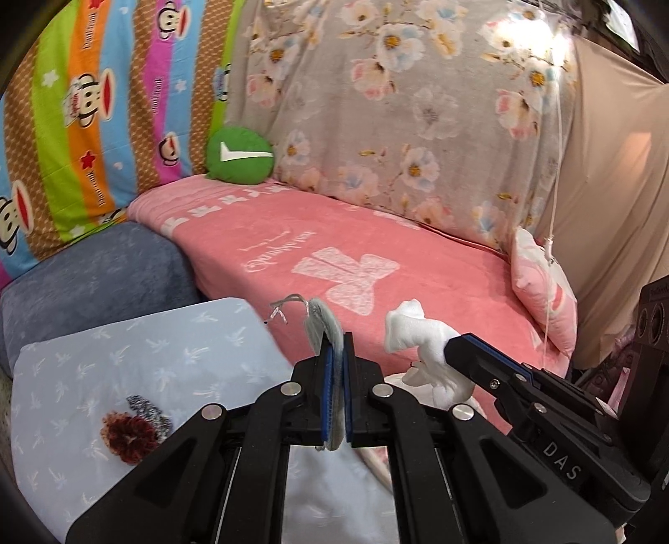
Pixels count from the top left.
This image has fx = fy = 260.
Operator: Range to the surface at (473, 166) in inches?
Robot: 32.1 inches
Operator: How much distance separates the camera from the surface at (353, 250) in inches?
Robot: 30.0 inches
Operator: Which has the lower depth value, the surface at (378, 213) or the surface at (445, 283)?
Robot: the surface at (445, 283)
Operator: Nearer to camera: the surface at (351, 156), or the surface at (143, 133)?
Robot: the surface at (143, 133)
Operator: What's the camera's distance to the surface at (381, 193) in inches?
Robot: 41.3 inches
